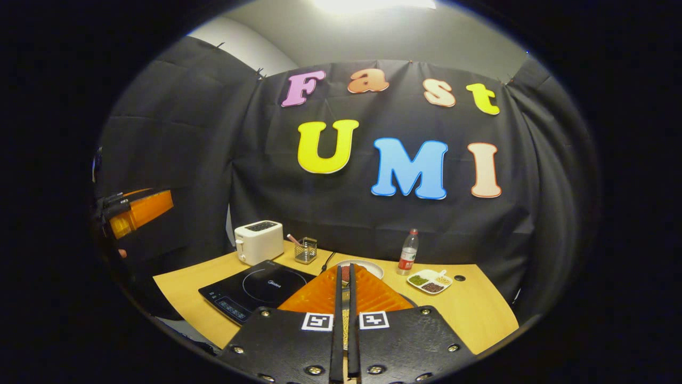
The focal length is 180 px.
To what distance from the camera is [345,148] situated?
815mm

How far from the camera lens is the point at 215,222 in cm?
90.7

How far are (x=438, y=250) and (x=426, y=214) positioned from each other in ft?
0.699

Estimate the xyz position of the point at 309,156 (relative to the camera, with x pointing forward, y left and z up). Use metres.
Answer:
(0.870, 0.171, 0.239)

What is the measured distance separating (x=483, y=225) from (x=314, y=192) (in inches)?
34.84

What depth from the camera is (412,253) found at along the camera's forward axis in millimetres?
601

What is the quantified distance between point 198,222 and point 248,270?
828 millimetres

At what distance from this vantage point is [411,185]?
2.398 feet

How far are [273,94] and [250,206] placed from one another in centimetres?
88.2

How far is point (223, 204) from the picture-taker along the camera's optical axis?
91.2 centimetres

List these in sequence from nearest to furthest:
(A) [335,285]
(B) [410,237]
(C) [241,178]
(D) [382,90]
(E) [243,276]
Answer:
(A) [335,285] < (E) [243,276] < (B) [410,237] < (D) [382,90] < (C) [241,178]

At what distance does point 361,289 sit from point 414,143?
2.568 ft

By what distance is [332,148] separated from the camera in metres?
0.847

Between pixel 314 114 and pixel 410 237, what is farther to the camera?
pixel 314 114

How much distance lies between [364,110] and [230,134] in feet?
2.908

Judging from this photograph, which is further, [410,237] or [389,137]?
[389,137]

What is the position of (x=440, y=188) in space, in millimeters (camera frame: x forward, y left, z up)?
(685, -447, 39)

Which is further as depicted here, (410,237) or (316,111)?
(316,111)

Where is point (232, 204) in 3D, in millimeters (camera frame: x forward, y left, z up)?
(915, 690, -56)

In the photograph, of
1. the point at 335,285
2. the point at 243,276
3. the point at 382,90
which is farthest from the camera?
the point at 382,90

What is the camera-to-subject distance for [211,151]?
2.951 feet

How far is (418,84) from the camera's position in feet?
2.260

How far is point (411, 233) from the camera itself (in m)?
0.624
